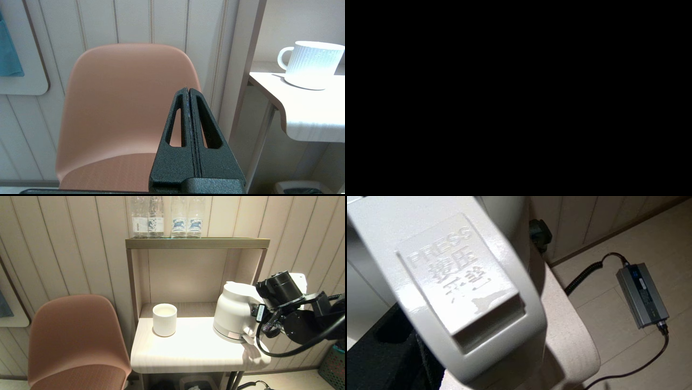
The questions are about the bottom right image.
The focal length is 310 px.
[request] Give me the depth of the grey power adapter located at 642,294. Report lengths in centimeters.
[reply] Around 102.0 cm.
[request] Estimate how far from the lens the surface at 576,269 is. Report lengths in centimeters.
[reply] Somewhere near 114.3 cm.
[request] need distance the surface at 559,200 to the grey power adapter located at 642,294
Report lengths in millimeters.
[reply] Straight line: 472 mm.
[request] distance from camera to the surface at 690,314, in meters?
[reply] The surface at 690,314 sits about 1.037 m away.
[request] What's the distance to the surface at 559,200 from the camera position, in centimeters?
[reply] The surface at 559,200 sits about 78.1 cm away.
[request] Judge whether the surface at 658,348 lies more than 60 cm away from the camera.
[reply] Yes
